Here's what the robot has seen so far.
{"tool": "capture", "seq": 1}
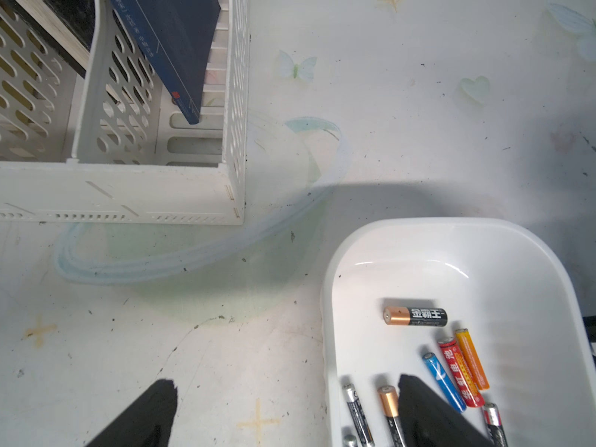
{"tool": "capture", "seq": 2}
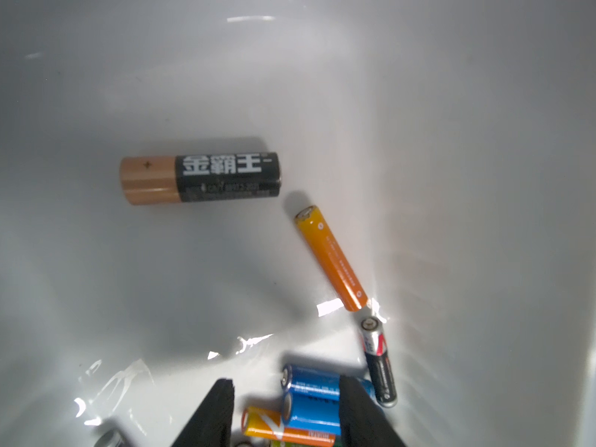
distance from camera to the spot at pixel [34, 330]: 3.2 in
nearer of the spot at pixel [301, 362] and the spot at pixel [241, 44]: The spot at pixel [241, 44]
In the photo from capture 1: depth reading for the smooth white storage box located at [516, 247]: 7.2 in
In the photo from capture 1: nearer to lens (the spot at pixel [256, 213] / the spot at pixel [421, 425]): The spot at pixel [421, 425]
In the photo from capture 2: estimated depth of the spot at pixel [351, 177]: 3.7 in
